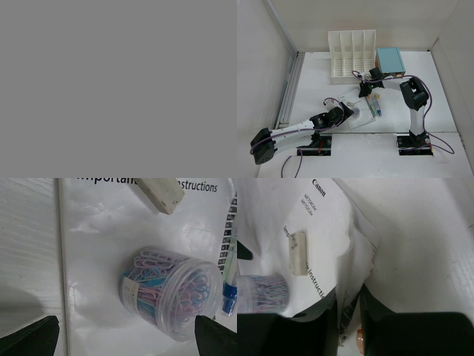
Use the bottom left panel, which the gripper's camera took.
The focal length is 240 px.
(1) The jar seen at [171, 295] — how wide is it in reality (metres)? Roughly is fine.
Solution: about 0.05 metres
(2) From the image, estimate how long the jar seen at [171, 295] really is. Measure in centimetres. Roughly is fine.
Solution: about 8 centimetres
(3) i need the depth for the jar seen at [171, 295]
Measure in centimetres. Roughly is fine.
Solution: about 15 centimetres
